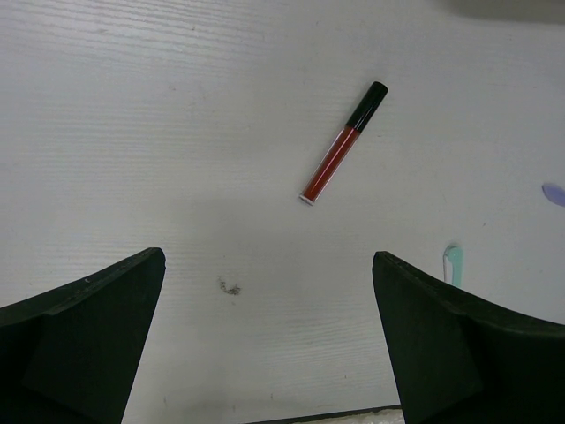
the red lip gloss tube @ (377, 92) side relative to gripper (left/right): Right.
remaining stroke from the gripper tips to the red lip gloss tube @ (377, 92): 15.0cm.
